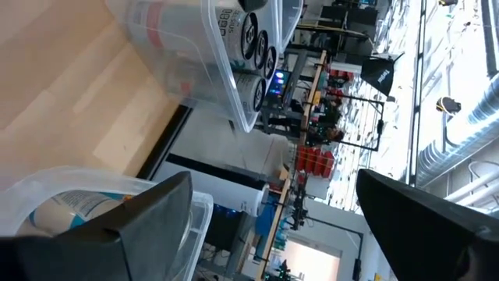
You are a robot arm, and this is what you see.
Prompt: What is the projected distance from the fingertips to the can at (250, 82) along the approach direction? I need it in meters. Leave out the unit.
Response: 0.275

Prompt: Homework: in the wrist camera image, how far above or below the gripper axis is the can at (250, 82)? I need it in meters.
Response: up: 0.003

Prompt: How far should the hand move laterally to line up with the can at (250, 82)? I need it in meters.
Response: left: 0.005

